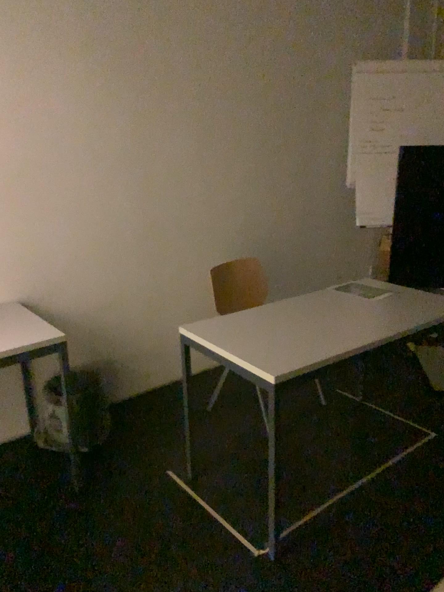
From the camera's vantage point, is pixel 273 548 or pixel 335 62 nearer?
pixel 273 548

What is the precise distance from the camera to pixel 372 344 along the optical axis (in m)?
1.89

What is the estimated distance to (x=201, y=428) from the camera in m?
2.62

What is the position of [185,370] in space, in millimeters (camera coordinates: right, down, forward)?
(-167, 374, 2297)

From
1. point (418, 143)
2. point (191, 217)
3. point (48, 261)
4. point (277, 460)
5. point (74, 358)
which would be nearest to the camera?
point (277, 460)

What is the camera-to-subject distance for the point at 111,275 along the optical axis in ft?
8.96

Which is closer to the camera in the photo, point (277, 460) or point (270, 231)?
point (277, 460)

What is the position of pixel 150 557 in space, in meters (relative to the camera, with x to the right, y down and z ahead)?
(-0.26, 0.98, 1.80)

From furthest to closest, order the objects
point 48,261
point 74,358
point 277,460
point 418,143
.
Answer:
point 418,143
point 74,358
point 48,261
point 277,460

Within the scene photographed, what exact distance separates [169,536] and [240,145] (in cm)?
224

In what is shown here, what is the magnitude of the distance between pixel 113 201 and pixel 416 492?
6.58 ft

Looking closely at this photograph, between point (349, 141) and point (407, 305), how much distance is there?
1644 millimetres

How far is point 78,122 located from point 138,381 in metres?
1.50

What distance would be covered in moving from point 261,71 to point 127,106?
0.99m

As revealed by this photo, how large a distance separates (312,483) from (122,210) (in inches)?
65.5

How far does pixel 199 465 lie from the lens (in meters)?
2.31

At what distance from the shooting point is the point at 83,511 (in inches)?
80.2

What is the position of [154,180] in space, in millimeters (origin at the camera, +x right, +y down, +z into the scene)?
(-370, -612, 2775)

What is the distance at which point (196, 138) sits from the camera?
290 centimetres

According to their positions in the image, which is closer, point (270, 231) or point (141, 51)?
point (141, 51)

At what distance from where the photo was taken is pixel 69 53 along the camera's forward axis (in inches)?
92.5

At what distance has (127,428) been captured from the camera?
2.62m

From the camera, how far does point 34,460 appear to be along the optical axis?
7.80 feet
